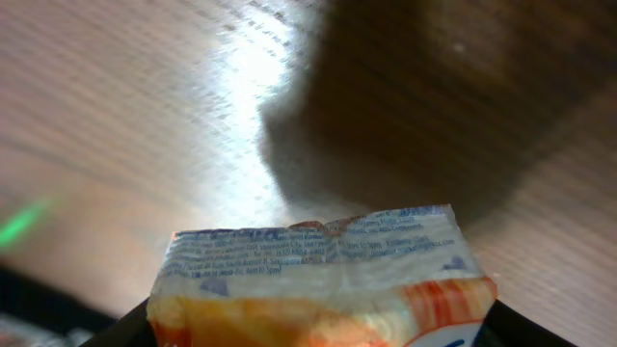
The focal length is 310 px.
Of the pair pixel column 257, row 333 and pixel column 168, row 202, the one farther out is pixel column 168, row 202.
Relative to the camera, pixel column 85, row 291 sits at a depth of 26.6cm.
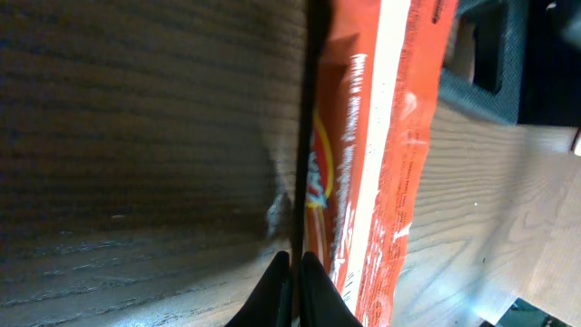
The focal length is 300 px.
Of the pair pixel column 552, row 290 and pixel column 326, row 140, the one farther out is pixel column 552, row 290.
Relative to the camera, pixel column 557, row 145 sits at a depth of 39.5cm.
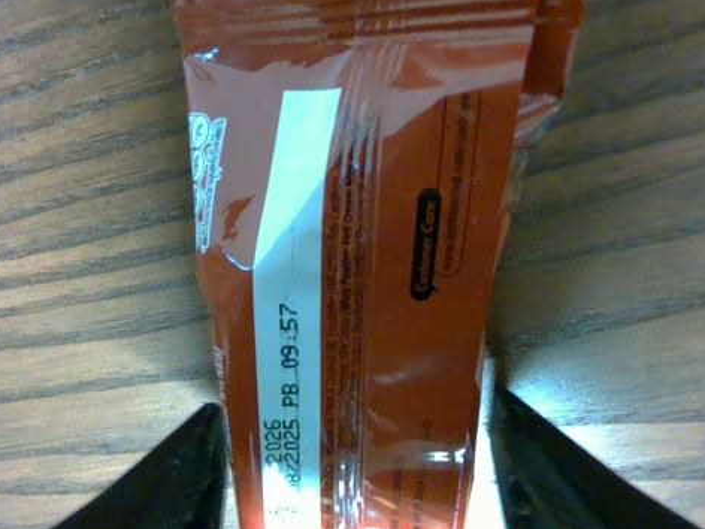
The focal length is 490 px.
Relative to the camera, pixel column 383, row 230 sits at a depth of 6.5cm.
